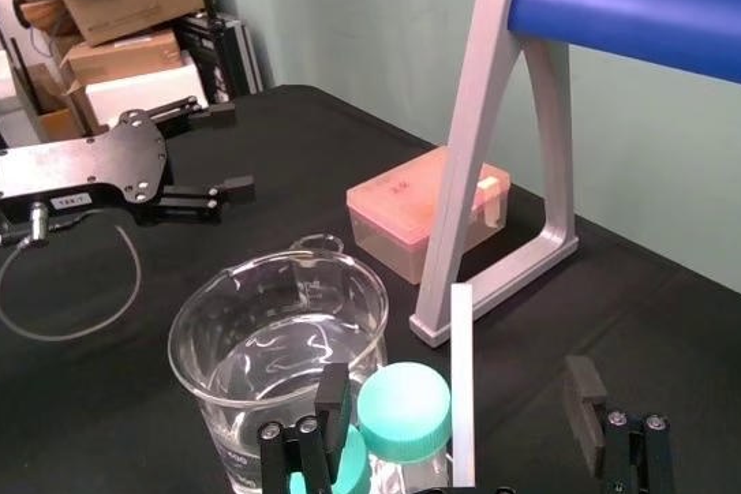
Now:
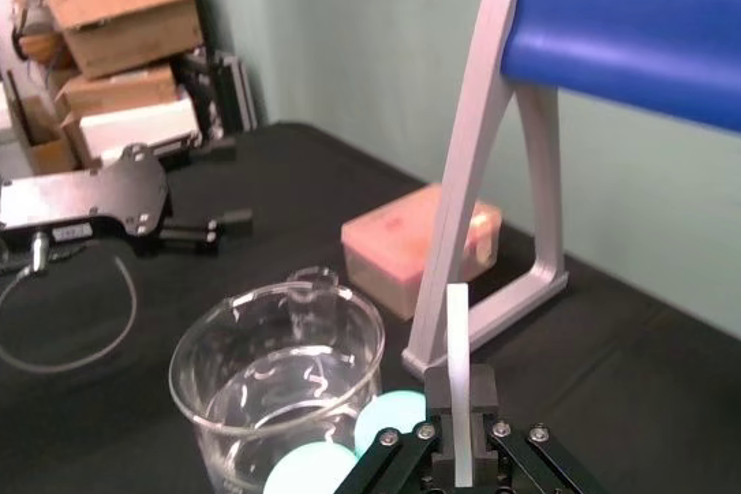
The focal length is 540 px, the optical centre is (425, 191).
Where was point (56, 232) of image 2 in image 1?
[55, 201]
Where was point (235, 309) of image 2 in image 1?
[235, 278]
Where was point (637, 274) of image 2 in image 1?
[649, 237]
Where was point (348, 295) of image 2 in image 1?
[350, 262]
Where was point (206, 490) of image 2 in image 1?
[213, 458]
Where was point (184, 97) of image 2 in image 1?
[189, 62]
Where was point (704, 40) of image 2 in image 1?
out of view
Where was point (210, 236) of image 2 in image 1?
[211, 203]
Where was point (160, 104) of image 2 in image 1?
[165, 70]
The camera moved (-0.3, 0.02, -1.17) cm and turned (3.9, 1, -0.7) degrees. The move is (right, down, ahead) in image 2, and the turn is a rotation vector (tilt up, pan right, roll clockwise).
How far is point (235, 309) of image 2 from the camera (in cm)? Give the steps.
Same point in image 1: (235, 278)
Lens distortion: small
Corrected for the turn = (235, 278) rotated by (-3.9, -1, 0.7) degrees = (220, 314)
Disparity in x = 220 - 235 = -15 px
Pixels from centre = 220 - 425 = -205 px
Depth = (focal length × move right - pixels from centre × move ahead) / disparity = (540 × (-0.3) - (-205) × (-1.17)) / (-15) = (-162 - 239.85) / (-15) = -401.85 / (-15) = 26.8 cm
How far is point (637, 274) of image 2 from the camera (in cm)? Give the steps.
Same point in image 1: (649, 237)
Lens distortion: small
Corrected for the turn = (649, 237) rotated by (-3.9, -1, 0.7) degrees = (639, 277)
Disparity in y = 277 - 274 = 3 px, too small to triangulate
Depth ≈ 77.8 cm
